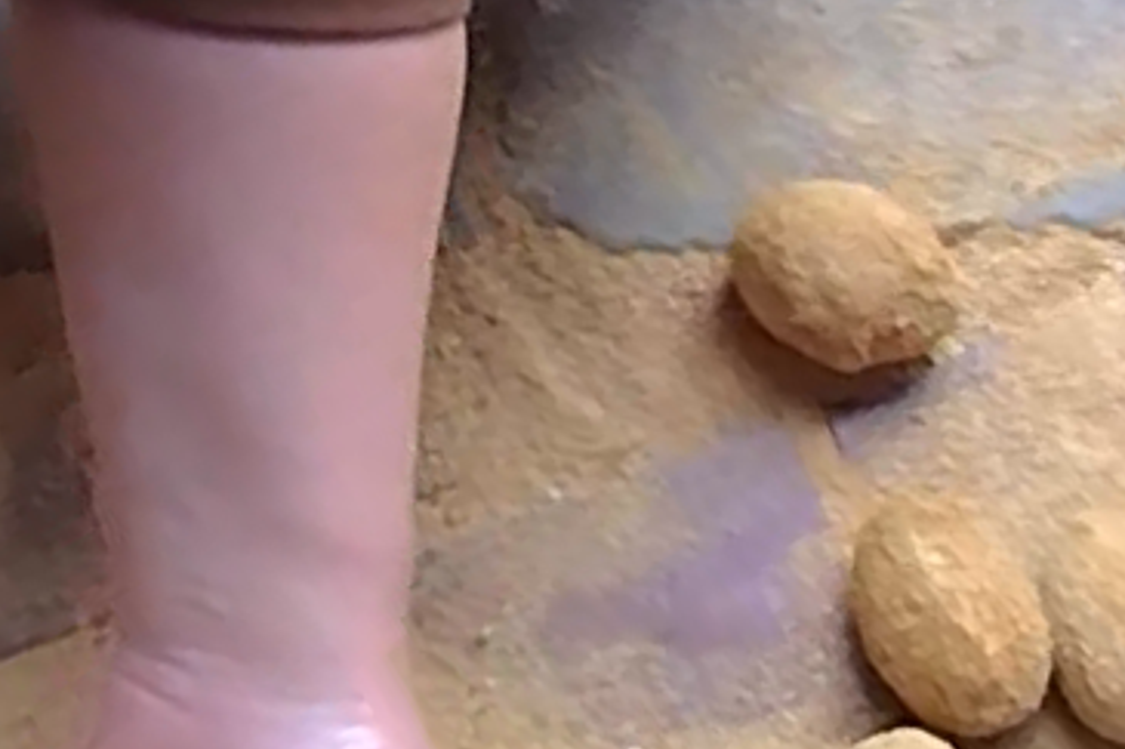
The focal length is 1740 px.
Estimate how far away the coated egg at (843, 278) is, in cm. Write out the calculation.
Opposite edges: (728, 278), (959, 278)
Physical size ~ 6.7 cm
Size in the image = 959 - 728 = 231 px
Distance = focal length * physical size / size in the image = 1740 * 6.7 / 231 = 50.5 cm
